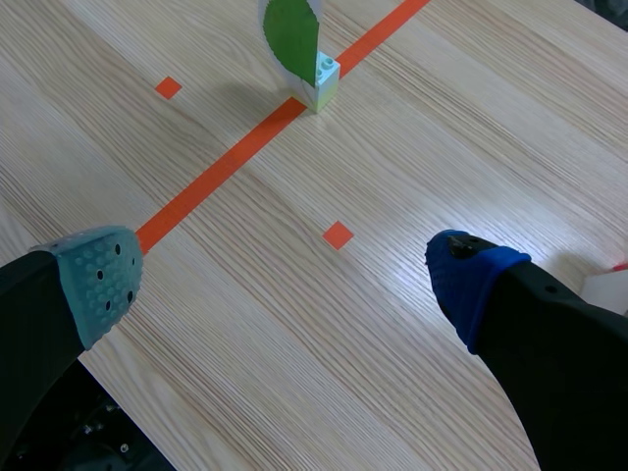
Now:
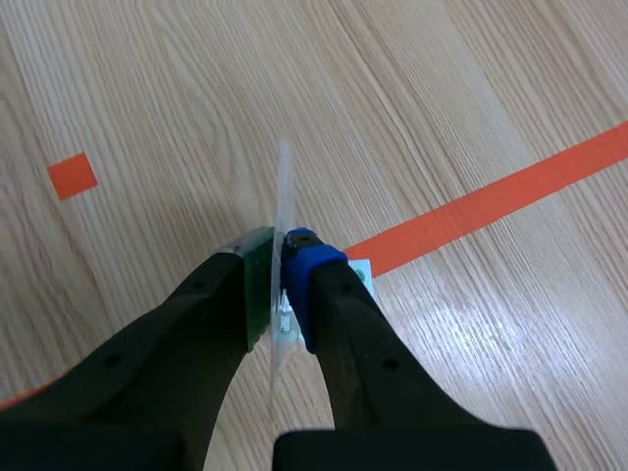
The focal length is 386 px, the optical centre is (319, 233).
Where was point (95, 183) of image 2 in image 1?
[181, 87]
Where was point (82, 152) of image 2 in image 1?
[167, 76]
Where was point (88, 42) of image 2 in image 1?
[144, 28]
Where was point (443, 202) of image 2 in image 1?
[357, 39]
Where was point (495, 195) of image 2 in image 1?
[382, 28]
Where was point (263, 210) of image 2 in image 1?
[270, 71]
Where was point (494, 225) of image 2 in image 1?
[387, 41]
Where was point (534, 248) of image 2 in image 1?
[411, 44]
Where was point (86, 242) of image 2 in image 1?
[190, 112]
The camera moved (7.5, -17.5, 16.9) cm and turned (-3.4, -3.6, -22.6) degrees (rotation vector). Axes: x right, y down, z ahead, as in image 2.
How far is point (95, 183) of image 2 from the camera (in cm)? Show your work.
In image 1: (181, 87)
Lens distortion: small
With the camera's turn undone = (181, 87) rotated by (3.4, 3.6, 22.6) degrees = (275, 25)
Parallax in x = 275 - 95 = 180 px
Pixels from centre = 275 - 319 = -44 px
Depth = (focal length * move right - pixels from centre * move ahead) / parallax = (386 * 7.5 - (-44) * 16.9) / 180 = (2895 - (-743.6)) / 180 = 3638.6 / 180 = 20.2 cm
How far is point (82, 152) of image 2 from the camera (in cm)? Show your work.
In image 1: (167, 76)
Lens distortion: small
With the camera's turn undone = (167, 76) rotated by (3.4, 3.6, 22.6) degrees = (266, 9)
Parallax in x = 266 - 82 = 184 px
Pixels from centre = 266 - 319 = -53 px
Depth = (focal length * move right - pixels from centre * move ahead) / parallax = (386 * 7.5 - (-53) * 16.9) / 184 = (2895 - (-895.7)) / 184 = 3790.7 / 184 = 20.6 cm
